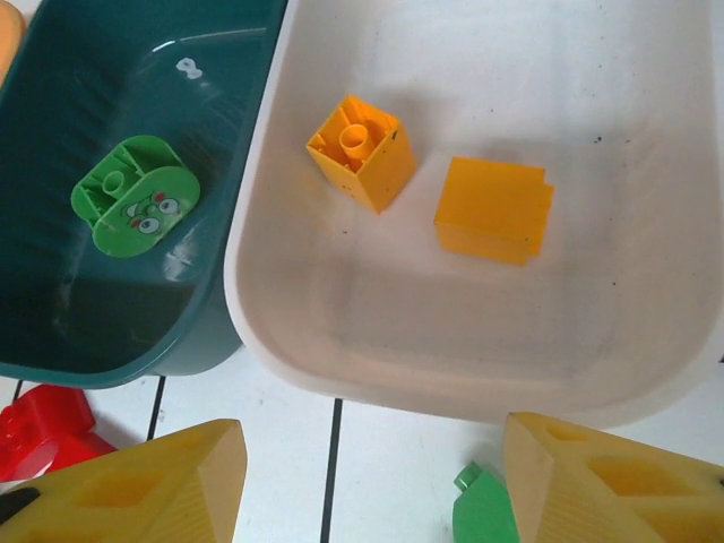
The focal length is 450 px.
<question>How far left or right should I steer the arm to line up with the white tub near column 634, row 283, in cm?</question>
<answer>Right 10.7cm.</answer>
<question>How deep is the white tub near column 634, row 283 relative to the fingertips, in the gripper's pointing direction, in cm?</question>
<answer>9.1cm.</answer>
